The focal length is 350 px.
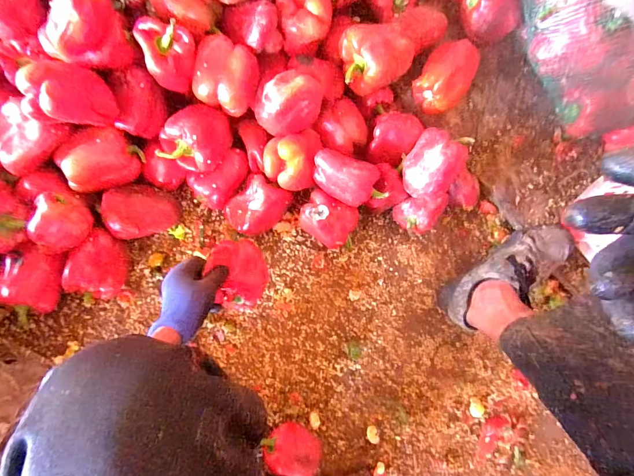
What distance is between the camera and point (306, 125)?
1.939 feet

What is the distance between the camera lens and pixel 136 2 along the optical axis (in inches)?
20.89

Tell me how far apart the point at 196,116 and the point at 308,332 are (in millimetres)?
419

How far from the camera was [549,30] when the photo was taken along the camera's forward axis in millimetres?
580

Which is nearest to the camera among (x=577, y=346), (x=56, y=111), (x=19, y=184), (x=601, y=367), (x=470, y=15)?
(x=601, y=367)

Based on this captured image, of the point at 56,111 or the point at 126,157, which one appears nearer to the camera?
the point at 56,111

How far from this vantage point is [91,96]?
50.4cm

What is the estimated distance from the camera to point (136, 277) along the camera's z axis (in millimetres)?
646

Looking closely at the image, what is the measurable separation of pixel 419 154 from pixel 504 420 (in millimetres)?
531

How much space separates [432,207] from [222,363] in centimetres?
47.3

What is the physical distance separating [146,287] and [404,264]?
48.9 centimetres

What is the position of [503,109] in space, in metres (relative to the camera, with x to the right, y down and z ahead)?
(0.369, -0.254, 0.696)

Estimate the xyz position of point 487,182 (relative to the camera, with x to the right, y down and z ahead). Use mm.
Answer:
(330, -108, 679)

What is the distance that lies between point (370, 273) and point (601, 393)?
391 millimetres

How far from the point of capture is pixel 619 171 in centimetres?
19.7

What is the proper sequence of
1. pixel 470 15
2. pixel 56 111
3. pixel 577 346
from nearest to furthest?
pixel 577 346
pixel 56 111
pixel 470 15

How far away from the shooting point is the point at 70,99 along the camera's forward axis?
47.7 centimetres

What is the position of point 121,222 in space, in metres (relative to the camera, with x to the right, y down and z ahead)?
(-0.325, -0.027, 0.586)

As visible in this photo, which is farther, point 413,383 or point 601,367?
point 413,383

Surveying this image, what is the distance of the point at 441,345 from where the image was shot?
68.3cm

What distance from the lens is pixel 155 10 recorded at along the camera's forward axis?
54.1 centimetres

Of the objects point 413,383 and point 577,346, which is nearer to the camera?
point 577,346

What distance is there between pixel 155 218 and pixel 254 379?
33.6cm
